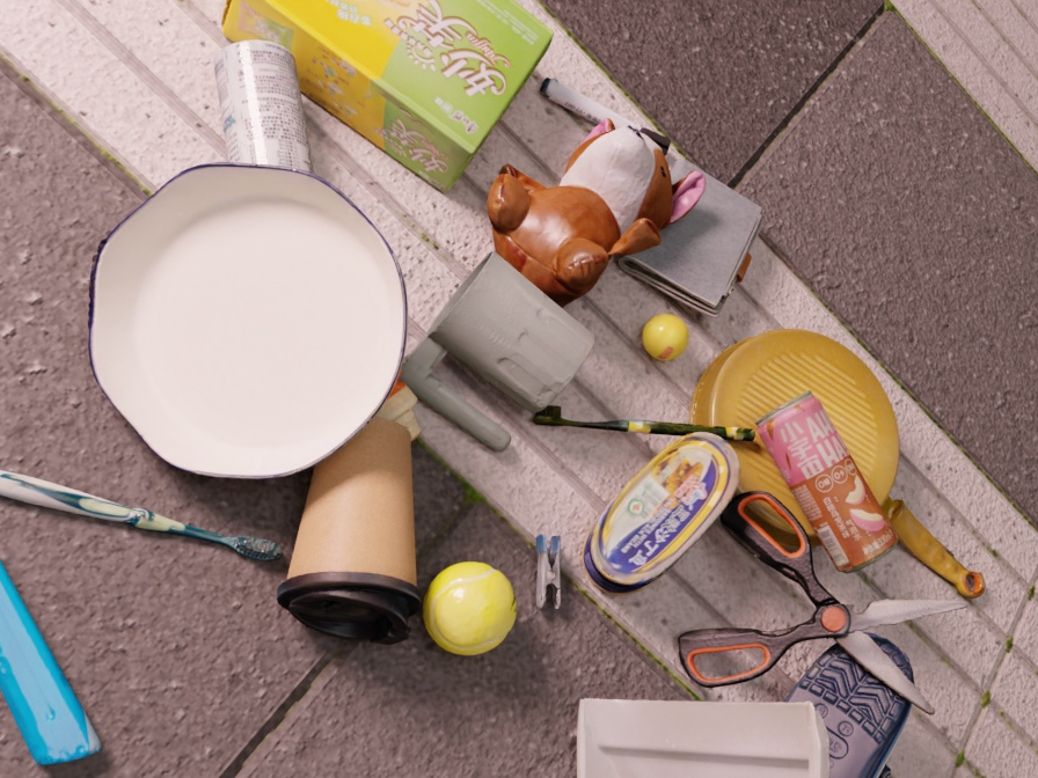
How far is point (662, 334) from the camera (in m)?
0.893
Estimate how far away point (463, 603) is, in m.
0.716
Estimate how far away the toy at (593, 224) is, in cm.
87.4
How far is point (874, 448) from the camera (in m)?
0.934
